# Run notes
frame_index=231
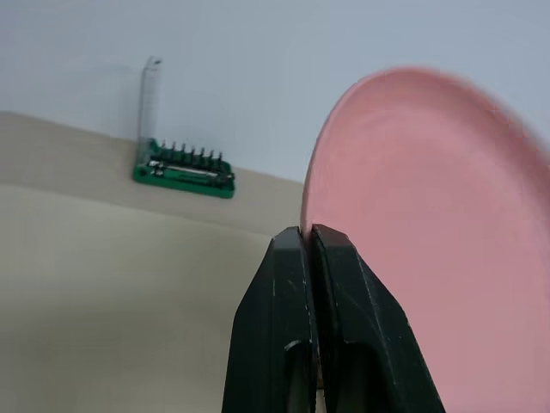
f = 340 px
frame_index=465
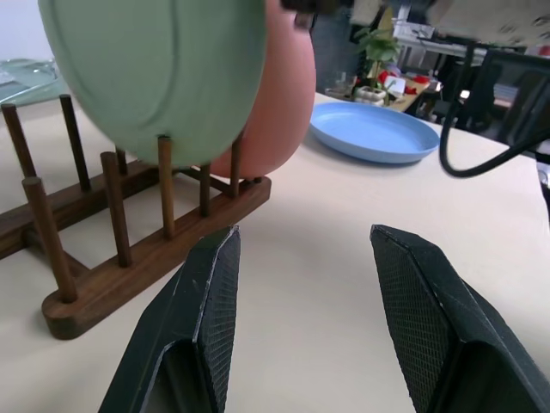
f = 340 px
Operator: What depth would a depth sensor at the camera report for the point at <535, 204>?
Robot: The depth is 401 millimeters.
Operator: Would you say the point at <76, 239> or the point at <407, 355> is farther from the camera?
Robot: The point at <76, 239> is further.
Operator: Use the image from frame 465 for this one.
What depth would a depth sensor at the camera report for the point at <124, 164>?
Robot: The depth is 304 millimeters.
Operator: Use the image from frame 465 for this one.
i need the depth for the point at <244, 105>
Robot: Maybe 192 millimeters.
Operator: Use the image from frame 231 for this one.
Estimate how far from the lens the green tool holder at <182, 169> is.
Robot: Looks like 519 millimeters.
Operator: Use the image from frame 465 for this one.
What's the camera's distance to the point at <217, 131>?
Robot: 199 millimeters from the camera.
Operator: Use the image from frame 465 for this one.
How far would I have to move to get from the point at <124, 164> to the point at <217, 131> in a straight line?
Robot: Looks like 145 millimeters.
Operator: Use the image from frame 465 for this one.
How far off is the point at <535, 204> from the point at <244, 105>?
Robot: 393 millimeters or so.
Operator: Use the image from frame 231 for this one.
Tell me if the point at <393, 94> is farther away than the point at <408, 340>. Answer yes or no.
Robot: yes
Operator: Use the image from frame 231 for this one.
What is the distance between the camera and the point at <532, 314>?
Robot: Depth: 171 millimeters.
